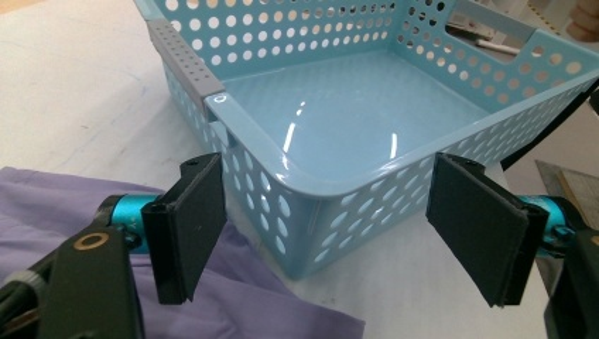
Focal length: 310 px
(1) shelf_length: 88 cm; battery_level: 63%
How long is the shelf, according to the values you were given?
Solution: The shelf is 88 cm long.
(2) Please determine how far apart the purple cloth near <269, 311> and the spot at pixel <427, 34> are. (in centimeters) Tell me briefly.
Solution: Estimated: 33.5cm.
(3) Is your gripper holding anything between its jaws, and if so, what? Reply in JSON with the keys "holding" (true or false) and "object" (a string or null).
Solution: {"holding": false, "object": null}
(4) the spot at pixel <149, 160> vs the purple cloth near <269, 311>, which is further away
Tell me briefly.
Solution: The more distant is the spot at pixel <149, 160>.
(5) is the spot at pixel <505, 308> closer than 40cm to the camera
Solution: Yep.
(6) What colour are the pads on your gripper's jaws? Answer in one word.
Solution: Black
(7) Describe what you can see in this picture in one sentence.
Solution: A light blue plastic basket with holes in its sides sits on a pale surface beside a purple cloth, with my two gripper jaws in the foreground.
